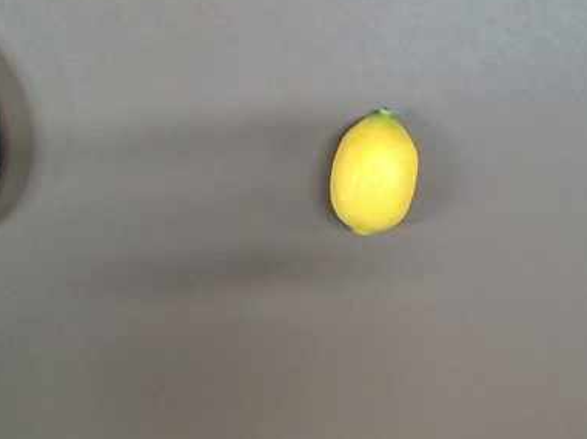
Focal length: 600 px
* **the lemon z distance from camera:** 0.40 m
* **the lemon real-world length:** 0.09 m
* **the lemon width, estimated:** 0.06 m
